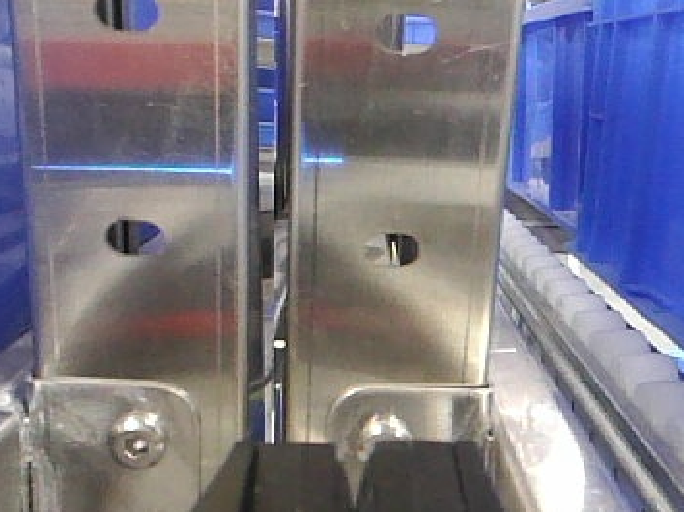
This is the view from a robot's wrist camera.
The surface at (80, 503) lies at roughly 9 inches from the camera.
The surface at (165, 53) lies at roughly 8 inches from the camera.
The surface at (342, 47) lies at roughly 8 inches from the camera.
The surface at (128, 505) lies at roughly 9 inches from the camera.
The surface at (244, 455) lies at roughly 4 inches from the camera.
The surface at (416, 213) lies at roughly 8 inches from the camera.
